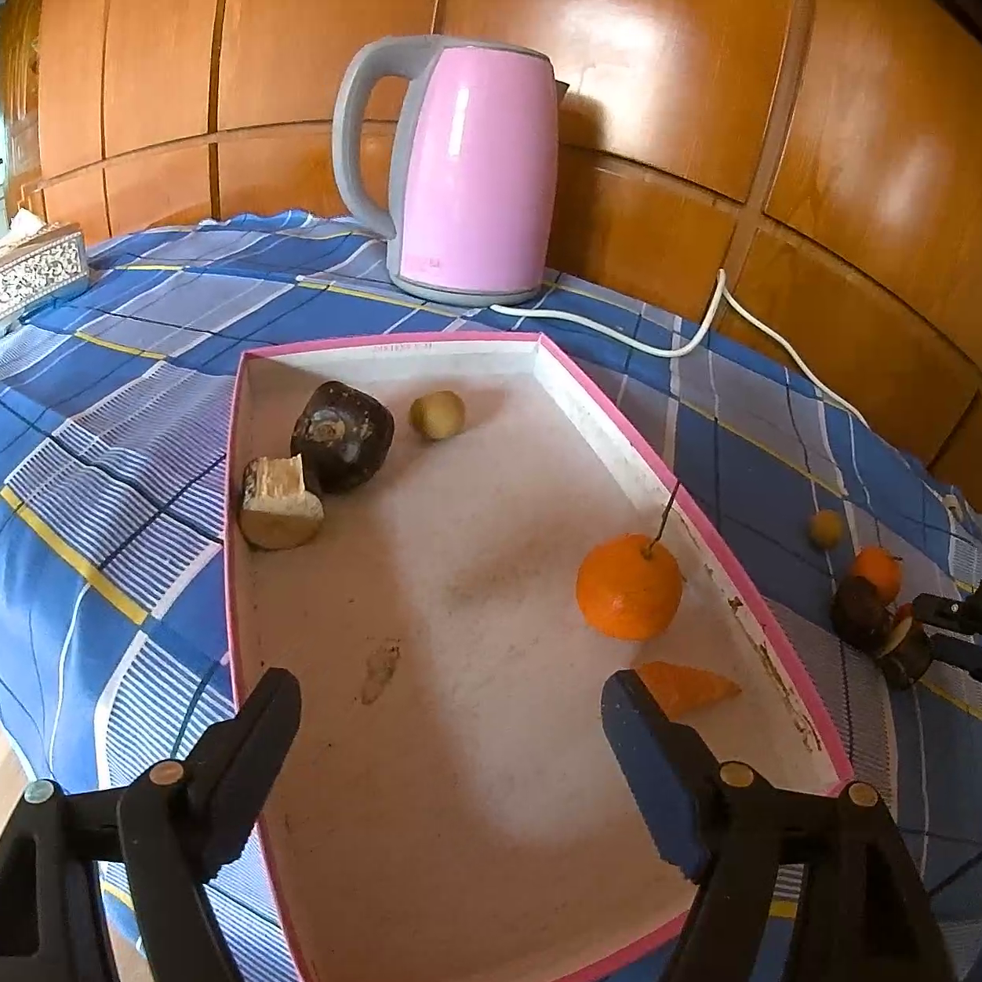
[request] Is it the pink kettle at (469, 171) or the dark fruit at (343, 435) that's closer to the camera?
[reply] The dark fruit is nearer.
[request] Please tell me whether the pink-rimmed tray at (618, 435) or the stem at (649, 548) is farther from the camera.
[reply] The pink-rimmed tray, I'd say.
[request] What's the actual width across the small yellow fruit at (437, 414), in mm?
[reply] About 28 millimetres.
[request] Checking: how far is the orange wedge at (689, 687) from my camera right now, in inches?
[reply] Around 5.9 inches.
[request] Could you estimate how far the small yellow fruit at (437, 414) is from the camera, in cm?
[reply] The depth is 23.0 centimetres.
